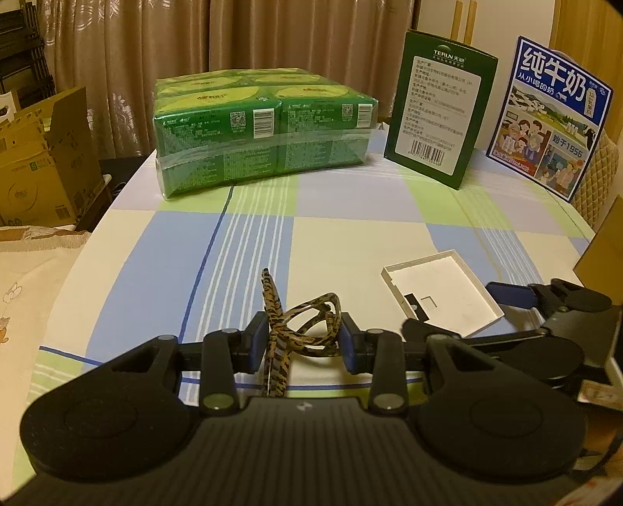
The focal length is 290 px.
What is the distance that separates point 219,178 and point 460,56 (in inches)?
13.11

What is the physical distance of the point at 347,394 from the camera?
0.548 ft

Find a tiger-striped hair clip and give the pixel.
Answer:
[296, 331]

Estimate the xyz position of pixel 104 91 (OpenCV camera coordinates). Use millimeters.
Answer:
(-980, -769, 1023)

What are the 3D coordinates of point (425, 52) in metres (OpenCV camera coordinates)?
(0.155, -0.252, 0.290)

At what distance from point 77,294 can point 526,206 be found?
1.983 ft

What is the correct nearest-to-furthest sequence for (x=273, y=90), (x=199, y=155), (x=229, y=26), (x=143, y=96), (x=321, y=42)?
1. (x=199, y=155)
2. (x=273, y=90)
3. (x=229, y=26)
4. (x=321, y=42)
5. (x=143, y=96)

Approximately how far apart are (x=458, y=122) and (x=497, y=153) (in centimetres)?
26.3

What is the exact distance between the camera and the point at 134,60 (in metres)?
0.971

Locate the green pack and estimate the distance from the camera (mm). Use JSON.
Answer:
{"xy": [261, 132], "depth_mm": 289}

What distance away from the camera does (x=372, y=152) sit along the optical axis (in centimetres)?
42.8

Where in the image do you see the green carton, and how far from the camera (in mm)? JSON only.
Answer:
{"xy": [440, 113], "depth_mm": 328}

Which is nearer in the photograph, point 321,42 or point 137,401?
point 137,401

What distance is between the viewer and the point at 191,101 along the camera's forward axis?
269 millimetres

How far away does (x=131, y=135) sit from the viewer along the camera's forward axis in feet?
4.023

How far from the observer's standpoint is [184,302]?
0.207m

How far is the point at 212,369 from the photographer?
0.074 metres

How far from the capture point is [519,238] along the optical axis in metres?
0.308

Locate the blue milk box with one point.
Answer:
(553, 117)

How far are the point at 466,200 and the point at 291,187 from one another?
242mm

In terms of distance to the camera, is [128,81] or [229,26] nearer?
[229,26]
